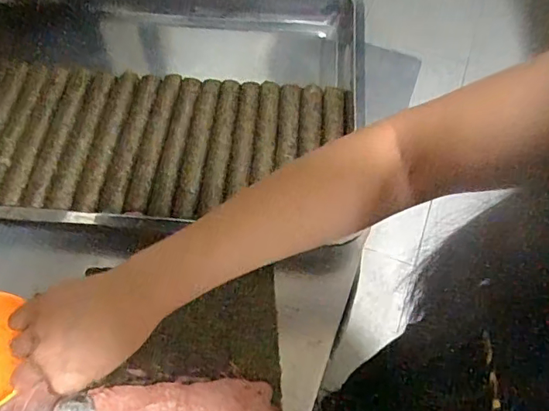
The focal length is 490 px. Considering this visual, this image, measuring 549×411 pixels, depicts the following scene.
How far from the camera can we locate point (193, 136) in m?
0.596

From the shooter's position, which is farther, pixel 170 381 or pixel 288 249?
pixel 170 381

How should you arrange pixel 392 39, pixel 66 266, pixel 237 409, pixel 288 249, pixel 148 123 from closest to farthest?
pixel 288 249 → pixel 237 409 → pixel 66 266 → pixel 148 123 → pixel 392 39

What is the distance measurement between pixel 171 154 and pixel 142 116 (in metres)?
0.069

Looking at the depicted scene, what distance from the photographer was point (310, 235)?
1.181 ft

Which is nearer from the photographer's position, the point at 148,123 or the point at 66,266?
the point at 66,266

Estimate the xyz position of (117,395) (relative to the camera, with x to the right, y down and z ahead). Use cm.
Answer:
(-14.6, 17.5, 47.0)

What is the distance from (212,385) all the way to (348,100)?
0.369 m

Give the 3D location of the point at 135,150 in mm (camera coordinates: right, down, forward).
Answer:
(-166, -66, 581)

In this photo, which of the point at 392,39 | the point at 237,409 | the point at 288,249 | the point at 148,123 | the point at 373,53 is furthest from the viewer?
the point at 392,39

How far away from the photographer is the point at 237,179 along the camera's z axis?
568 mm

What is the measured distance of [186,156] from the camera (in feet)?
1.906

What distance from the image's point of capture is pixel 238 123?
1.965 ft

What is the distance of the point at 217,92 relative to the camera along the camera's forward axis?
2.043ft

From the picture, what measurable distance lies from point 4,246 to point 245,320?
11.07 inches

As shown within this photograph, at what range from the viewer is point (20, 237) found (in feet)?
1.801

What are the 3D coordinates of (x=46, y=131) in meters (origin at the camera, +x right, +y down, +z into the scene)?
(-0.275, -0.090, 0.584)

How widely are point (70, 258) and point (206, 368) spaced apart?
19.8 centimetres

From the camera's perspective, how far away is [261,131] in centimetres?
59.2

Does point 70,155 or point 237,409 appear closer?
point 237,409

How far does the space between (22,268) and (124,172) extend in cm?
14.8

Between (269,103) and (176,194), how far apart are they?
0.533ft

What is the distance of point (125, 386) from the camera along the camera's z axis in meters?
0.474
